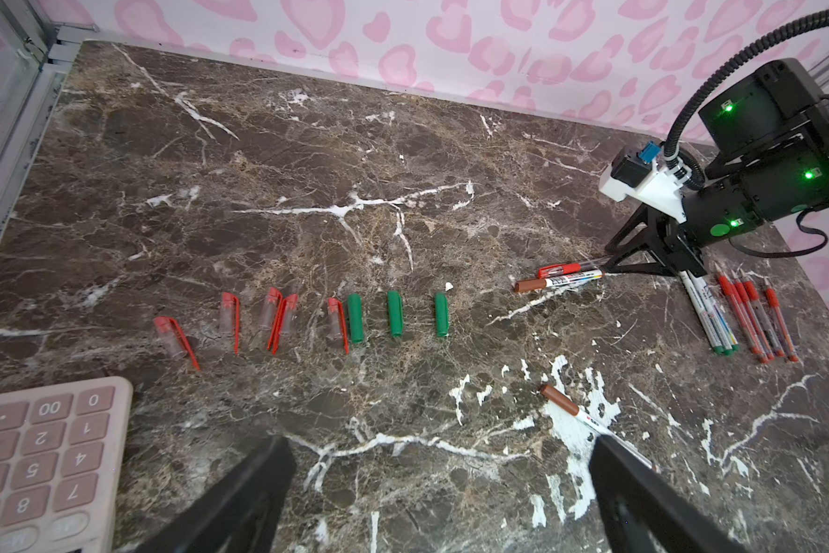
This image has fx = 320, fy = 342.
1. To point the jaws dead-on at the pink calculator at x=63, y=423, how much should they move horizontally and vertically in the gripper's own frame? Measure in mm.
left: 240 millimeters and down: 85 millimeters
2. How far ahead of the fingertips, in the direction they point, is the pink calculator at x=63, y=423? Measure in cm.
roughly 8.2 centimeters
